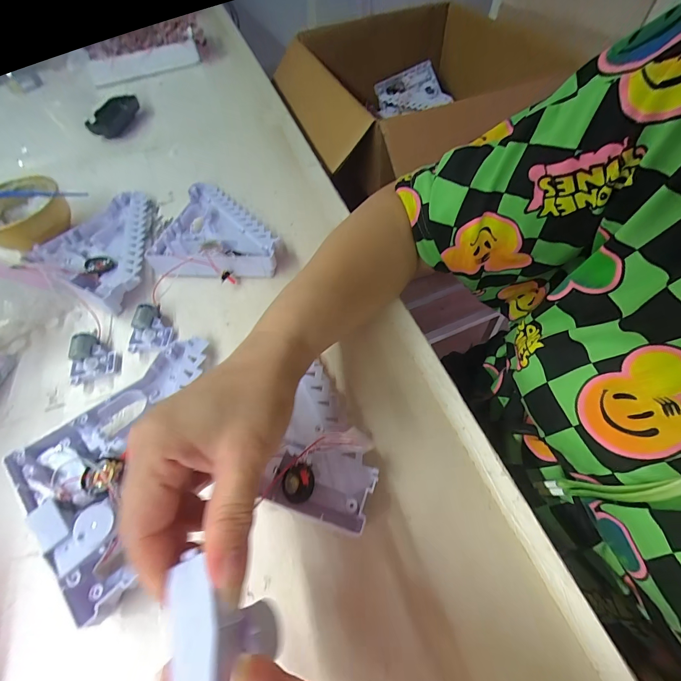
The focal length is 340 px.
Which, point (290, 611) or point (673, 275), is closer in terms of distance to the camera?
point (673, 275)

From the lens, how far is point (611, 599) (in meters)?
0.245

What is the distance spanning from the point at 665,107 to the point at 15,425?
49.3cm

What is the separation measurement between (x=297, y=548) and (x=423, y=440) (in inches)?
4.55

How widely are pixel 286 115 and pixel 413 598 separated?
0.629 metres

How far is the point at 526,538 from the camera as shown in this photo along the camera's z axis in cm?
21.7

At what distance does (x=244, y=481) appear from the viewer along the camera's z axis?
0.491 ft

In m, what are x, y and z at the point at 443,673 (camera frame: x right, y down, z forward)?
(0.055, 0.179, 0.181)

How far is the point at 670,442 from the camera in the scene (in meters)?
0.194

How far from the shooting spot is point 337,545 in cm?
22.2

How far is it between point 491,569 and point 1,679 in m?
0.303

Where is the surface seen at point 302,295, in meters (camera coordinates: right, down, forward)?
(-0.025, -0.029, 0.219)

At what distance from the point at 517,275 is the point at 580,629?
25.1cm

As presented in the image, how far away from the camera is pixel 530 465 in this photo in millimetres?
290

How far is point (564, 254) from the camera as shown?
0.813ft

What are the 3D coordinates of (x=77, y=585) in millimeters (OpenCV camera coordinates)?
(-155, 145, 198)

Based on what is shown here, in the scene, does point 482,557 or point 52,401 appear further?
point 52,401

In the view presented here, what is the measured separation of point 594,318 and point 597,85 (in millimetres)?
137

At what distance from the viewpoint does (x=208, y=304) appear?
344 mm

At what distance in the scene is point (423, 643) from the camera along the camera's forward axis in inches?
7.43

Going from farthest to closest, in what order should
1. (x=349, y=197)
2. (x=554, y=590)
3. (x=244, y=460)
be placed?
(x=349, y=197)
(x=554, y=590)
(x=244, y=460)

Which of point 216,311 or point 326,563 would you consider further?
point 216,311

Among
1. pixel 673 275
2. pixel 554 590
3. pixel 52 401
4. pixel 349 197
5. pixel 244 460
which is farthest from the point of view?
pixel 349 197
